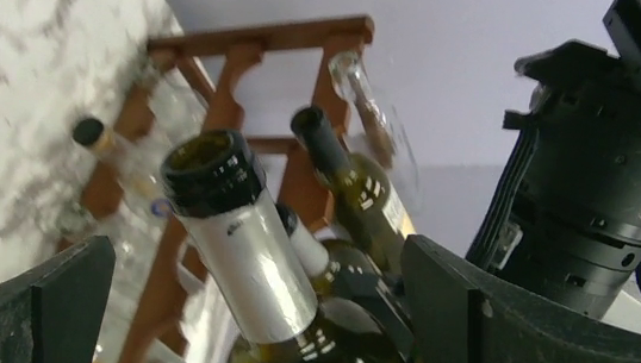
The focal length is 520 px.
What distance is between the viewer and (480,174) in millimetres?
857

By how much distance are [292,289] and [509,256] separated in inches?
3.55

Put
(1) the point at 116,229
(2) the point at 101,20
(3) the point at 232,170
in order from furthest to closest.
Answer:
(2) the point at 101,20 → (1) the point at 116,229 → (3) the point at 232,170

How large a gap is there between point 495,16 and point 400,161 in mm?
218

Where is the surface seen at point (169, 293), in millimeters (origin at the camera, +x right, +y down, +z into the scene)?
(-125, 93, 419)

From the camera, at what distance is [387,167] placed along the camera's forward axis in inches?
21.61

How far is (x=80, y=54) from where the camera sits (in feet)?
1.635

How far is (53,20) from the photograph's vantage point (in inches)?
18.29

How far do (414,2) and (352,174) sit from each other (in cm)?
28.1

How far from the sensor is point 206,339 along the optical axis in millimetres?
750

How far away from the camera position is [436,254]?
0.125 m

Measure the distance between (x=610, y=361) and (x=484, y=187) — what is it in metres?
0.816

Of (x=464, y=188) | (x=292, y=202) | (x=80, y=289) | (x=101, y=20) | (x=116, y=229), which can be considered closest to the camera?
(x=80, y=289)

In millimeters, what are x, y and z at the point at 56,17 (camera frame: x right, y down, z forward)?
(-251, -156, 469)

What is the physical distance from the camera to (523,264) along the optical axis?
201 mm

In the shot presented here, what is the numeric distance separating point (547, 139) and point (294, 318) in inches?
4.44

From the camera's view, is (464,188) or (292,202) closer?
(292,202)

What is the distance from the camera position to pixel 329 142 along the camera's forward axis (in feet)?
1.365

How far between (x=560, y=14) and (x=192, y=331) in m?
0.612

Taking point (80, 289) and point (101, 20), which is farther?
point (101, 20)

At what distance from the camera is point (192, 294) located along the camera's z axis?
435 mm

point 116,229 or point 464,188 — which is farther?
point 464,188

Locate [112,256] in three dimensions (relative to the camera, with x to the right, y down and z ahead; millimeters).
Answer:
(-60, 22, 145)
